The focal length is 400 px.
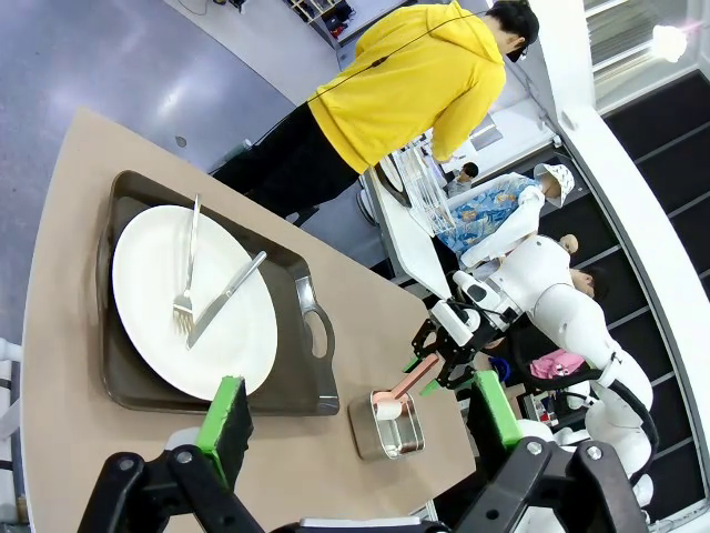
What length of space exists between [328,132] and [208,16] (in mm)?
2468

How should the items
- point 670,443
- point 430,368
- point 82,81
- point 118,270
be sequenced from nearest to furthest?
point 118,270 < point 430,368 < point 82,81 < point 670,443

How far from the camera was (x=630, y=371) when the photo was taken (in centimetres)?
54.8

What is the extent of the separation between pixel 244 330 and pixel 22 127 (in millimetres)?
1405

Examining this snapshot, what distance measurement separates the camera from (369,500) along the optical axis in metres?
0.60

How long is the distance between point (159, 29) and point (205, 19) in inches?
26.35

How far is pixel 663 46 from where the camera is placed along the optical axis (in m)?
2.84

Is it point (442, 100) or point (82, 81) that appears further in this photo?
point (82, 81)

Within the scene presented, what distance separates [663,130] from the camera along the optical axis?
10.726ft

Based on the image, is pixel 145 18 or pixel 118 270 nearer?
pixel 118 270

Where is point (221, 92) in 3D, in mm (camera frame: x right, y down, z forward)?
(-909, -1226, 2462)

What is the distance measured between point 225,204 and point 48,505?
1.669 ft

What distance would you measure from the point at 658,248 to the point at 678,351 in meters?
1.04

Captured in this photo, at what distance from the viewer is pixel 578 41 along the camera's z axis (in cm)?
298.2

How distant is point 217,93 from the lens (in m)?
2.43

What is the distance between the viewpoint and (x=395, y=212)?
169.7cm

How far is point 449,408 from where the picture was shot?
112.1 centimetres

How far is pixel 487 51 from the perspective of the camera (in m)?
1.04

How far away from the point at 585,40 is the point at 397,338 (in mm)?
3743

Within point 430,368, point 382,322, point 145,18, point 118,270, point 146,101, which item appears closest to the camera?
point 118,270

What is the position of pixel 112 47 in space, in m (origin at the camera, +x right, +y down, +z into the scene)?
(-1.307, -1.217, 1.656)

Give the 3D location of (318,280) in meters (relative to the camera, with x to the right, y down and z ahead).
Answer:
(-0.070, 0.015, 0.791)
